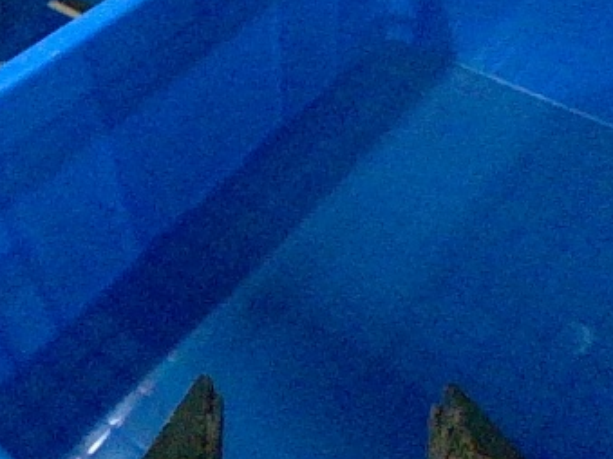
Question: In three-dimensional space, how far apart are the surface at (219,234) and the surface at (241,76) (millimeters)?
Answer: 93 mm

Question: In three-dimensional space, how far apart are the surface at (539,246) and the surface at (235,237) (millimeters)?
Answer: 176 mm

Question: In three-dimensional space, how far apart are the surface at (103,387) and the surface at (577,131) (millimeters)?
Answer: 336 mm

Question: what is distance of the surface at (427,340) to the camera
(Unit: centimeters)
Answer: 39.4 cm

